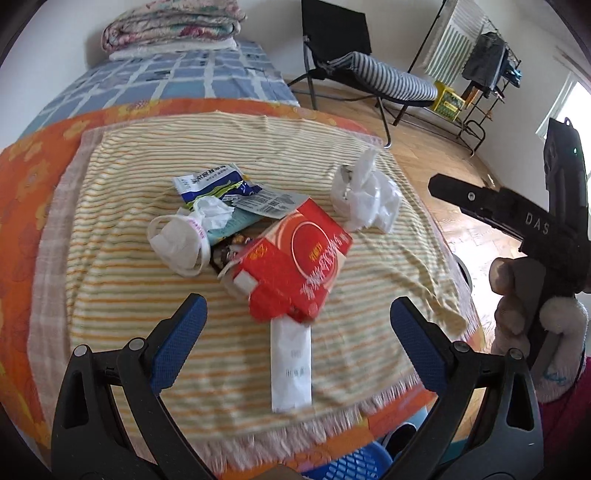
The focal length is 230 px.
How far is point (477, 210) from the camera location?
0.109 metres

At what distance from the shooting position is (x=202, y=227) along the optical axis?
0.202 m

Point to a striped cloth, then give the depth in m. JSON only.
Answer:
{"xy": [122, 288], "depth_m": 0.173}

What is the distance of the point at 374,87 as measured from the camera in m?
0.775

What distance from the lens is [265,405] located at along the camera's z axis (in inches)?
6.28

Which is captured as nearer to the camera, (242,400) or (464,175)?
(242,400)

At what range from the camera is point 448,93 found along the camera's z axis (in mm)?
1358

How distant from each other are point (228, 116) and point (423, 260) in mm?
418

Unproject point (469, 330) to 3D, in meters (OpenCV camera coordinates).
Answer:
(0.303, 0.170, 0.287)

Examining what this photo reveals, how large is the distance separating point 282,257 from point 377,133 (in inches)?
55.18

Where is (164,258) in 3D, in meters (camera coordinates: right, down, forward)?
(-0.132, 0.025, 0.199)

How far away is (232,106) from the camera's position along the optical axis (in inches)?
16.94

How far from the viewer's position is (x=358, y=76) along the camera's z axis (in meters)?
0.708

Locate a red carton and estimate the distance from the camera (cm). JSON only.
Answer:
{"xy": [296, 266], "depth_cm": 19.5}

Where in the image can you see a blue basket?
(351,463)

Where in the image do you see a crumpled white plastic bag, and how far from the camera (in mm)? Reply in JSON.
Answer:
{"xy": [364, 196], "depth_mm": 270}

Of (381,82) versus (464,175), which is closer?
(381,82)

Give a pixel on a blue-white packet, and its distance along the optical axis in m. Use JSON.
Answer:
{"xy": [212, 183], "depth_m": 0.257}

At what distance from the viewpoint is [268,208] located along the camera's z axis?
0.256 meters

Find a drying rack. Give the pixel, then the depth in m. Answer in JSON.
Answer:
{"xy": [466, 121], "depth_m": 1.766}

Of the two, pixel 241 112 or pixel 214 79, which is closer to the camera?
pixel 241 112

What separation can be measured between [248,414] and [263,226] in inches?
8.01

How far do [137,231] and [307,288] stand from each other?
0.629 ft
